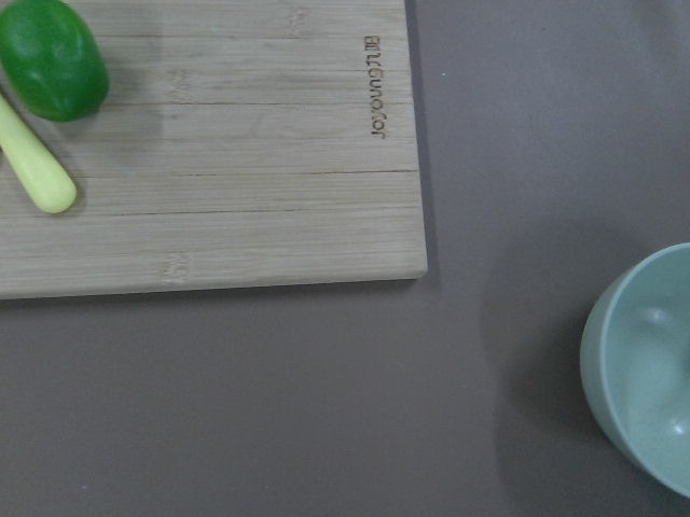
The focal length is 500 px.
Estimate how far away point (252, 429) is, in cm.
28.0
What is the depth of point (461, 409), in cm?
29.6
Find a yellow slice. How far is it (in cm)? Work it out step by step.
Location: (37, 172)
Edge pixels: (12, 168), (43, 144)
Apparent span = √((43 − 12)² + (168 − 144)²) = 39 px
Actual span ≈ 2.0 cm
Depth = focal length × actual span ÷ apparent span = 500 × 2.0 ÷ 39 = 25.6 cm
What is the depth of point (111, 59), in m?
0.296
